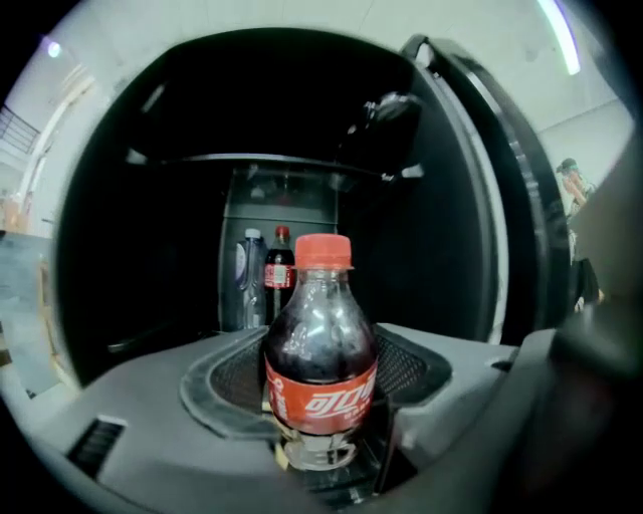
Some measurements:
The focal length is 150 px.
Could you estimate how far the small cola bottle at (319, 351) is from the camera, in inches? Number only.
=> 2.4
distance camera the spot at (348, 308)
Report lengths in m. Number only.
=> 0.073
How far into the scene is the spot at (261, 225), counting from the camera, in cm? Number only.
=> 34.5
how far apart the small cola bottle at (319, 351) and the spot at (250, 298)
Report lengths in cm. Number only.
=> 26.3
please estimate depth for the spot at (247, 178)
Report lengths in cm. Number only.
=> 34.4
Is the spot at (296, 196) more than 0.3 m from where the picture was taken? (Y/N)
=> Y.
